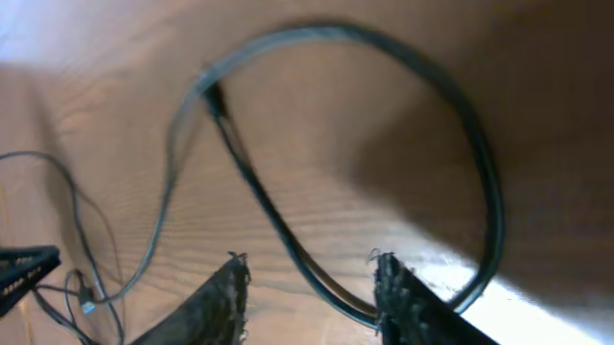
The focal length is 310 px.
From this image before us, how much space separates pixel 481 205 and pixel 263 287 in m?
0.120

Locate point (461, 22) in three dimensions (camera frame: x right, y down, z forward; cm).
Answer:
(4.9, -4.6, 9.6)

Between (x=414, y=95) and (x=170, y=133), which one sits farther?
(x=170, y=133)

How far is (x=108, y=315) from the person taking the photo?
352 mm

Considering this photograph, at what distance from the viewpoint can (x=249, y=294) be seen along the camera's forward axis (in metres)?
0.180

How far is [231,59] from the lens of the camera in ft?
0.545

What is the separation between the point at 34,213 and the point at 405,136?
2.249 ft

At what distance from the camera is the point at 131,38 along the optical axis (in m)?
0.237

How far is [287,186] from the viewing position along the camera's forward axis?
0.495ft

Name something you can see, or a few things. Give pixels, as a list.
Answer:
- black cable (480, 164)

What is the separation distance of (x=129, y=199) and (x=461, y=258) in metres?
0.267

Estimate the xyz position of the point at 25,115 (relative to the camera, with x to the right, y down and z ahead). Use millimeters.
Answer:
(-451, -90, 498)

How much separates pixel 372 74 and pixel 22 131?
657mm

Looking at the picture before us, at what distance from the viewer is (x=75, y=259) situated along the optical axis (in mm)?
411

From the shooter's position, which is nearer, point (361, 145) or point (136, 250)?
point (361, 145)

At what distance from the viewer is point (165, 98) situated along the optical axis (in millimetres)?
215

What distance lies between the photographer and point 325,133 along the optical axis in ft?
0.436
